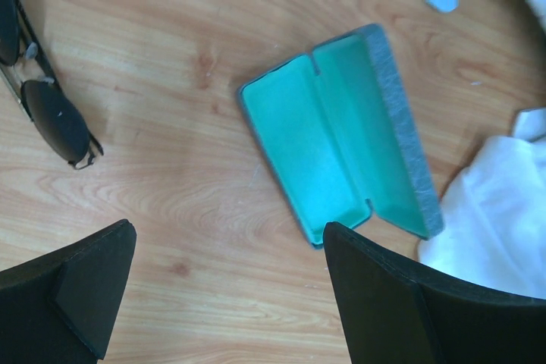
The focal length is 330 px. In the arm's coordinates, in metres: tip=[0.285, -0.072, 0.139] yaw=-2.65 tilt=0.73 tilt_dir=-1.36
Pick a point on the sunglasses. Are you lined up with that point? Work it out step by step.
Sunglasses: pixel (35, 84)
Spot straight below the gripper: (194, 180)
Gap right in the image ~ -0.106 m
Gap up in the image ~ 0.069 m
Image right, in the arm's axes = (cos(yaw), sin(yaw)) = (cos(-2.65), sin(-2.65)) = (-0.882, -0.472)
Image up, in the arm's axes = (-sin(yaw), cos(yaw)) = (0.472, -0.882)
Move = gap right * image right + gap up * image up = -0.106 * (-0.882, -0.472) + 0.069 * (0.472, -0.882) = (0.126, -0.011) m
New position = tip + move = (0.285, -0.072) + (0.126, -0.011) = (0.411, -0.083) m
Length of the move = sqrt(0.126**2 + (-0.011)**2) = 0.126 m
Lined up (within 0.02 m)? 0.126 >= 0.02, so no
